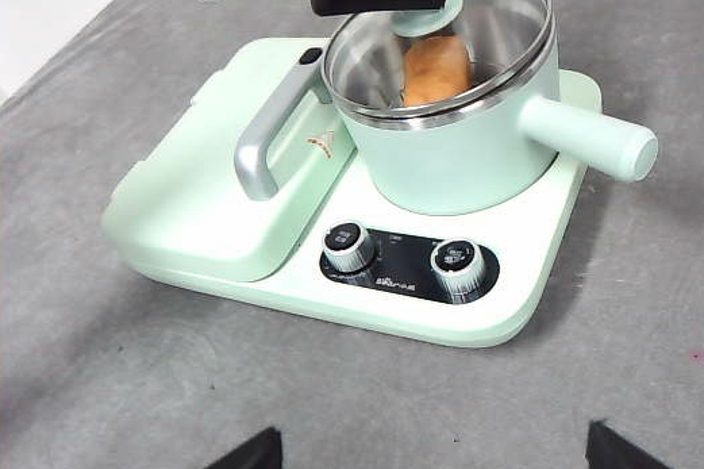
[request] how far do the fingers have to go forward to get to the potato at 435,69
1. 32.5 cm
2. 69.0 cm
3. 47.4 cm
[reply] 1.
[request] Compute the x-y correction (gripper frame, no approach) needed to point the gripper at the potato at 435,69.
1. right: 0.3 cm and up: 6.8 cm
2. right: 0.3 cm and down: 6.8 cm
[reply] 1.
